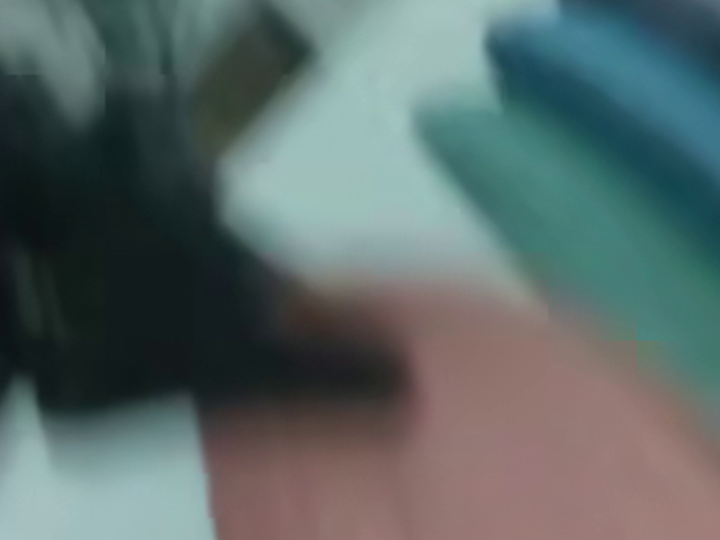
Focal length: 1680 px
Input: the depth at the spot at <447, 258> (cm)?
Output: roughly 80.1 centimetres
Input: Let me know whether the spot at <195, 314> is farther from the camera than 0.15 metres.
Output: yes
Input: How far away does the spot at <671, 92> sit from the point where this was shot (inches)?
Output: roughly 17.8 inches
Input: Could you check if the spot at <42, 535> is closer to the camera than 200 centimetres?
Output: yes
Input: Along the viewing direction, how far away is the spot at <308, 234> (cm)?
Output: roughly 89.5 centimetres
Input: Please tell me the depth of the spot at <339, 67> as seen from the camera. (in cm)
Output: roughly 97.5 centimetres
